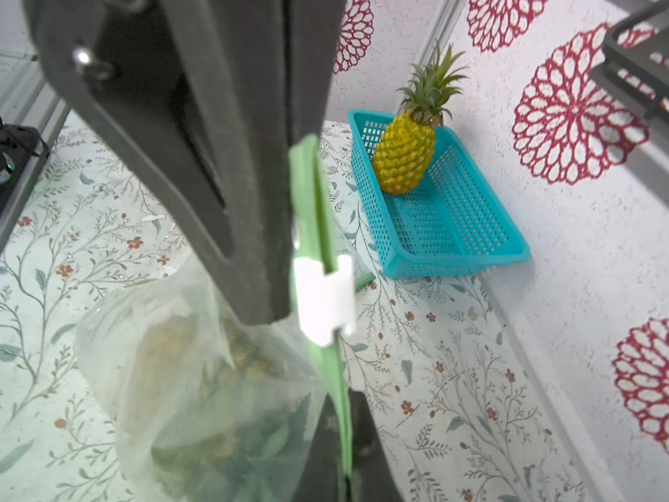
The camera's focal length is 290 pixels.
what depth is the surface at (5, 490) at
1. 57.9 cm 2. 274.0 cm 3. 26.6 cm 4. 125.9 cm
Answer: 3
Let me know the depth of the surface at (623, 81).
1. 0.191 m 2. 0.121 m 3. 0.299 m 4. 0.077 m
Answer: 3
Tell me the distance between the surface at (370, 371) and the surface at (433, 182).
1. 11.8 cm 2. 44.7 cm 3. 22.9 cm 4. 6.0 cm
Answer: 2
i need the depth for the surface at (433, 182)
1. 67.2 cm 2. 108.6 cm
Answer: 1
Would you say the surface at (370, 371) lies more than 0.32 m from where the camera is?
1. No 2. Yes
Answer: 2
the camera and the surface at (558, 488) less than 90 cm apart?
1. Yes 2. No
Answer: 1
